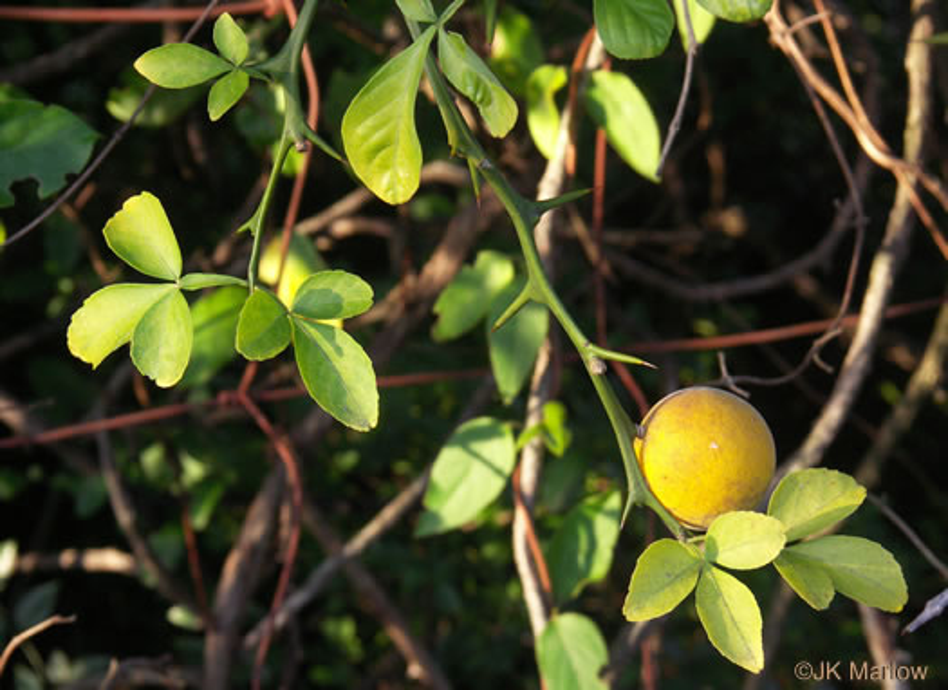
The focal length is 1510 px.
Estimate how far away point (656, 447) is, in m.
0.419
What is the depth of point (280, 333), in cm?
40.1
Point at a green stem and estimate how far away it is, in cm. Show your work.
Pixel: (544, 289)
Edges: (407, 18), (681, 539)
Size in pixels = √((681 − 407)² + (539 − 18)²) = 589 px
Real size ≈ 16.4 cm
Depth = focal length × real size ÷ size in pixels = 1510 × 16.4 ÷ 589 = 42.0 cm
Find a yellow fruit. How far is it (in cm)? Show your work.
Pixel: (705, 454)
Edges: (649, 410), (761, 497)
Size in pixels = √((761 − 649)² + (497 − 410)²) = 142 px
Real size ≈ 3.9 cm
Depth = focal length × real size ÷ size in pixels = 1510 × 3.9 ÷ 142 = 41.5 cm
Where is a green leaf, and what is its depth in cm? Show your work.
Pixel: (389, 125)
Edges: (378, 195), (428, 27)
Size in pixels = √((428 − 378)² + (195 − 27)²) = 175 px
Real size ≈ 4.8 cm
Depth = focal length × real size ÷ size in pixels = 1510 × 4.8 ÷ 175 = 41.4 cm
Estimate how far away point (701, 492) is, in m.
0.413
